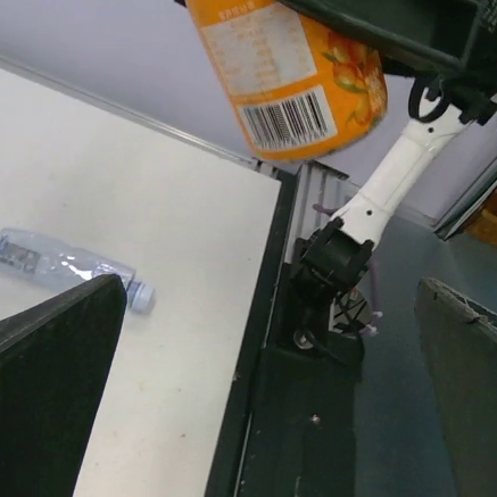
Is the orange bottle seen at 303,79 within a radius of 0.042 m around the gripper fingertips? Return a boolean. false
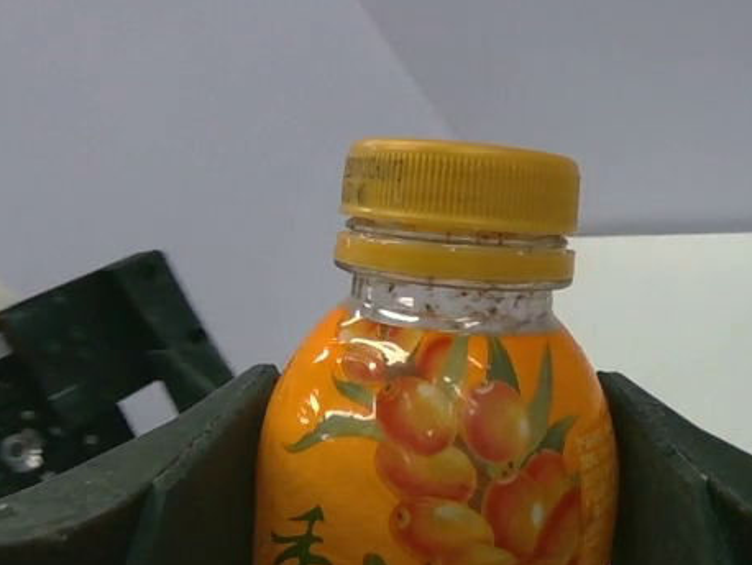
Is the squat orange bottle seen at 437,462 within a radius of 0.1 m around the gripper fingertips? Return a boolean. true
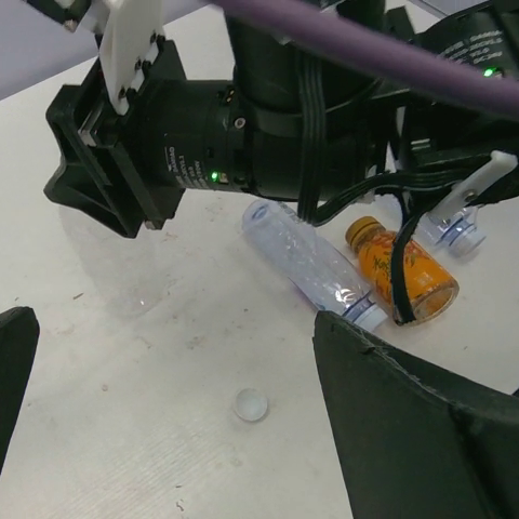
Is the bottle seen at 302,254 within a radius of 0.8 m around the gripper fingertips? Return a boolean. true
